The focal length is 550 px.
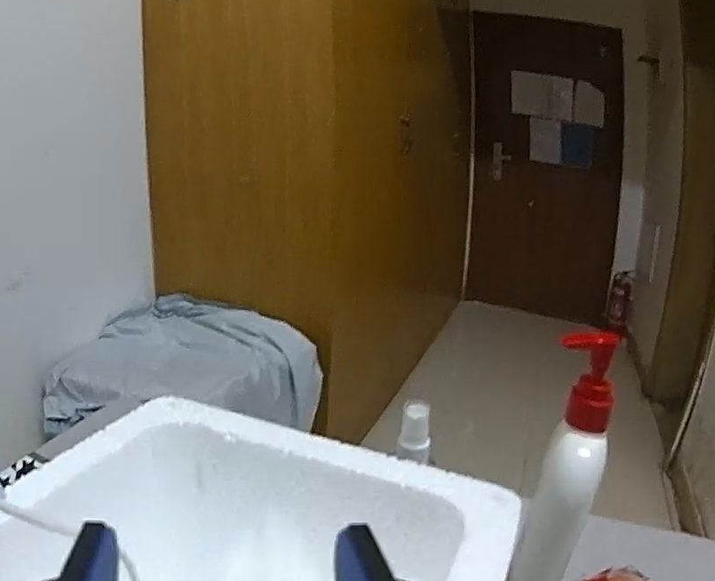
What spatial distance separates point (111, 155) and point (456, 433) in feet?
5.180

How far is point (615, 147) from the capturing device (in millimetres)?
3297

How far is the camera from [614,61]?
3.150 metres

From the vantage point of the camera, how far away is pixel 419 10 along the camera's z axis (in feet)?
6.785

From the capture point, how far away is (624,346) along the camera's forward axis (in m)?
3.244

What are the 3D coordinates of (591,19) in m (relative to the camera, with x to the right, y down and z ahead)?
(1.672, -1.868, 3.123)

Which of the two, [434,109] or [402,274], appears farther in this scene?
[434,109]

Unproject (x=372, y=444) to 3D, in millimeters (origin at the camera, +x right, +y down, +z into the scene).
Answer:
(64, 555, 1939)

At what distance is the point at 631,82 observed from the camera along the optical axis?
3.138 meters

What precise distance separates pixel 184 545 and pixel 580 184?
369.9 cm

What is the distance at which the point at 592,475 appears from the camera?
272 millimetres

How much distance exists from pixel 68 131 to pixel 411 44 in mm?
1329

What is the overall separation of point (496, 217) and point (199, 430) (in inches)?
144.56

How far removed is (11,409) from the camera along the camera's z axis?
110.7 cm

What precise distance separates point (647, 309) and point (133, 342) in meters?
2.736

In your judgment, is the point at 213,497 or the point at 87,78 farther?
the point at 87,78

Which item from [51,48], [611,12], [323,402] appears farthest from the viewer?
[611,12]

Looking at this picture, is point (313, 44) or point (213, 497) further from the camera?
point (313, 44)

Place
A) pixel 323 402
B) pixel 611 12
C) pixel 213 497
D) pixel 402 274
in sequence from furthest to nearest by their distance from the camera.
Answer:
pixel 611 12, pixel 402 274, pixel 323 402, pixel 213 497

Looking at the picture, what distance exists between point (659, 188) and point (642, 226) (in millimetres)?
489

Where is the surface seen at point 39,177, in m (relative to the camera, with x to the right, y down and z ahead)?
(-0.742, -0.307, 1.142)

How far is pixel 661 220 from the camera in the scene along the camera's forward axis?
2731 mm

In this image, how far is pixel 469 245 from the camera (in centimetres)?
381.2
